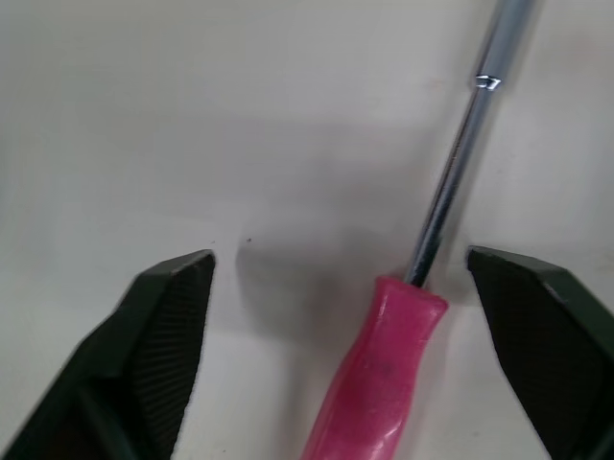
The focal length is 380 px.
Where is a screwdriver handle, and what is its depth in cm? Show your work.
Location: (361, 419)
Opposite edges: (341, 366), (412, 394)
Apparent size = √((412 − 341)² + (394 − 366)²) = 76 px
True size ≈ 1.9 cm
Distance from the camera = focal length × true size ÷ apparent size = 380 × 1.9 ÷ 76 = 9.5 cm
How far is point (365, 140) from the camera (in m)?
0.103
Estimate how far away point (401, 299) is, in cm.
9.3
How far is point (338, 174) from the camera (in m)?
0.104
